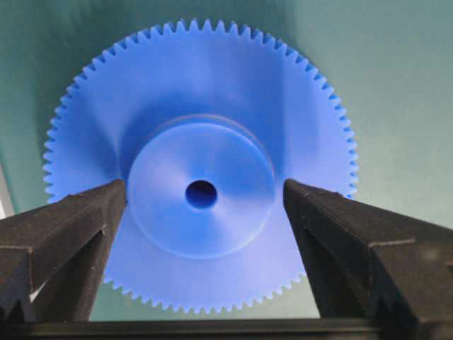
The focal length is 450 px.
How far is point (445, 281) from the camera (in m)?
0.087
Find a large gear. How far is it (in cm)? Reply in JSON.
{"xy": [202, 166], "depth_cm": 19.0}
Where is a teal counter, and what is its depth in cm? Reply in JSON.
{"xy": [396, 91], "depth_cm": 20.1}
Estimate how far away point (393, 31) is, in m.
0.192
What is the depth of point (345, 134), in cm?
19.7
